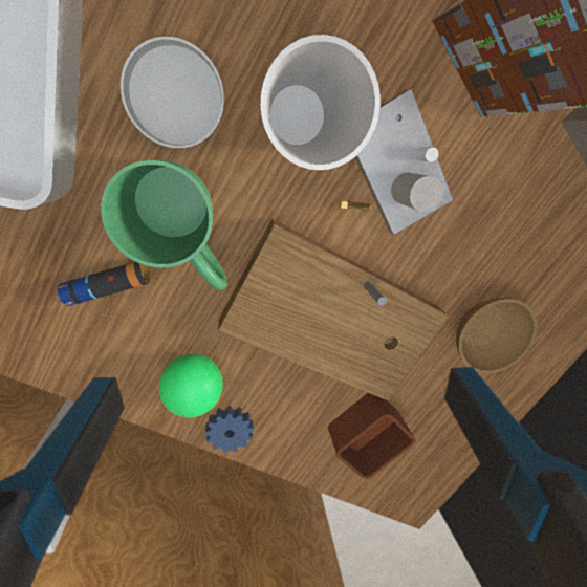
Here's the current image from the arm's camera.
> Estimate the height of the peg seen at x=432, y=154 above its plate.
roughly 1.8 centimetres
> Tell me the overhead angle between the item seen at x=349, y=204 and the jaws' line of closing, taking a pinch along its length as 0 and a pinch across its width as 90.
roughly 9 degrees
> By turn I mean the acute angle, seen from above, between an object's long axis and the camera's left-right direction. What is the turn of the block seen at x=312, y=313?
roughly 29 degrees
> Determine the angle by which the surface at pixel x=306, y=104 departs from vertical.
roughly 90 degrees
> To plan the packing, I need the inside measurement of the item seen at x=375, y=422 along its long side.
roughly 6.5 centimetres
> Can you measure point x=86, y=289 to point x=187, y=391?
roughly 11.8 centimetres
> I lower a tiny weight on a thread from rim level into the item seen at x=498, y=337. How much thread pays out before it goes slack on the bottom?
roughly 2.6 centimetres
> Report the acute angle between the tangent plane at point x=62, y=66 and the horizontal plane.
roughly 90 degrees
